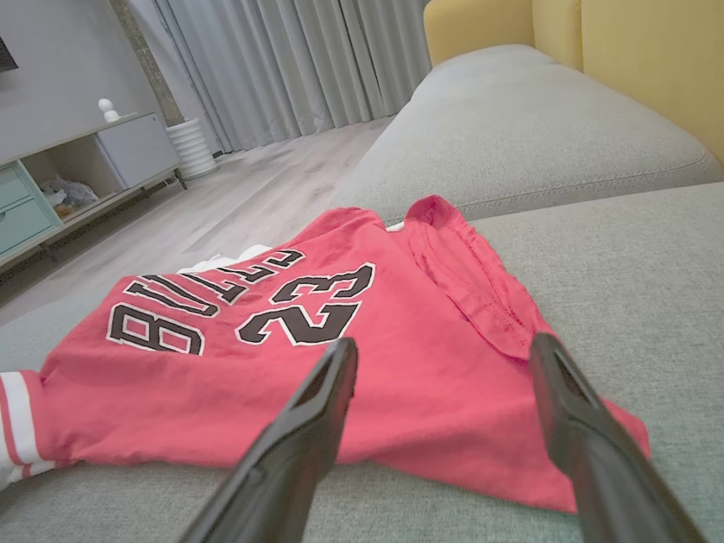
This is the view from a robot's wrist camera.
Prompt: Which would the camera see as farther away: the floor @ (x=264, y=195) or the surface at (x=247, y=179)?
Response: The surface at (x=247, y=179).

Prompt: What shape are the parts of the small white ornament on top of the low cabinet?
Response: Rounded, like balls

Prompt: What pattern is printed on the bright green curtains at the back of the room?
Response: The curtains are plain grey, not bright green

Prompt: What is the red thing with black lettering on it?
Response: A sports jersey

Prompt: How far into the scene is the surface at (x=393, y=28), counting from the camera? Report lengths in centimetres.
Response: 329 centimeters.

